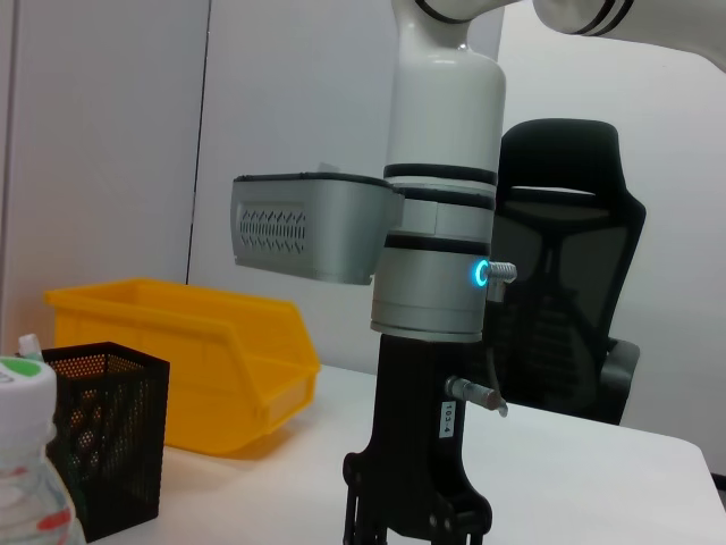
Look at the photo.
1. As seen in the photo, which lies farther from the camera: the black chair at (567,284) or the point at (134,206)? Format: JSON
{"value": "black chair at (567,284)"}
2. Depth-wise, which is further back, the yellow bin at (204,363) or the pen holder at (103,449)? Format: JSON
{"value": "yellow bin"}
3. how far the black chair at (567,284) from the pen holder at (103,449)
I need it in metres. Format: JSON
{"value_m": 1.62}
